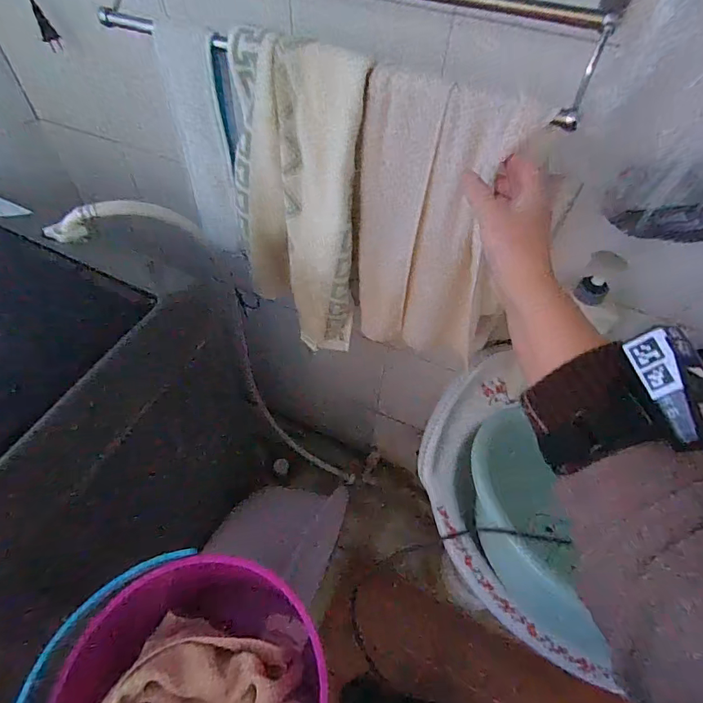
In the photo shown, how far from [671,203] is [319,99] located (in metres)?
0.361

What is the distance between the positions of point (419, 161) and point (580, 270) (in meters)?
0.250

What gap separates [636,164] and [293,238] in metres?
0.403

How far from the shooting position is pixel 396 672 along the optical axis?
1063mm

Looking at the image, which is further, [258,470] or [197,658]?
[258,470]

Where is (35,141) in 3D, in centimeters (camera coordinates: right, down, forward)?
(-63.1, -42.0, 85.9)

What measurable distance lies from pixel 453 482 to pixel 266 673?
33.3 cm

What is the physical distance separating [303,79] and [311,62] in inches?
0.69

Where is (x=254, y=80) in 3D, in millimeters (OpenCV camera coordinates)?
(-103, -290, 461)

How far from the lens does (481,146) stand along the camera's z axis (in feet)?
1.374

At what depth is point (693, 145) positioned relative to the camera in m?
0.386

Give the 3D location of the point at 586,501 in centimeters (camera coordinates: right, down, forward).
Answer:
(15.2, 9.7, 27.9)

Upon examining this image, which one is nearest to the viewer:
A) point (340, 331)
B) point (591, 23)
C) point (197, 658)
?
point (591, 23)

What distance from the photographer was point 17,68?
0.790m

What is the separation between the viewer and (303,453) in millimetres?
1296

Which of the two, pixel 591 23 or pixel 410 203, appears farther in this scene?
pixel 410 203

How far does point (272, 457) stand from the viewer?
48.18 inches

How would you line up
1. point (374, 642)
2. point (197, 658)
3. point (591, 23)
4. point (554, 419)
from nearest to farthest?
point (554, 419), point (591, 23), point (197, 658), point (374, 642)

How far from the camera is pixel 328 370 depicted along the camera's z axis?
130.1cm

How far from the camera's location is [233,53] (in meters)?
0.461

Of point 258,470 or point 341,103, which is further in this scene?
point 258,470

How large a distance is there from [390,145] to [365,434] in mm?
991

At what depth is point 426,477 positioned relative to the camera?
0.621 m
